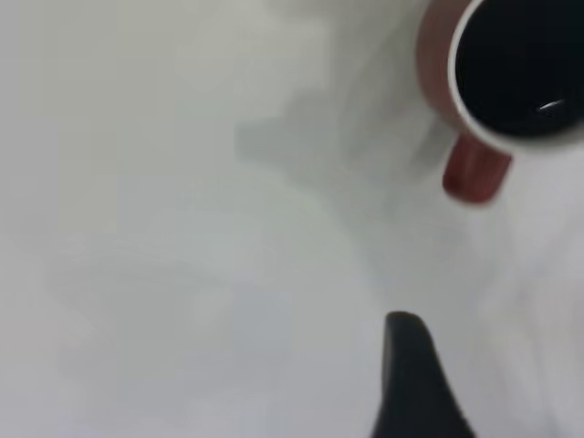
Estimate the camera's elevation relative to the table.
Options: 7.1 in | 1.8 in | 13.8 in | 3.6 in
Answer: 13.8 in
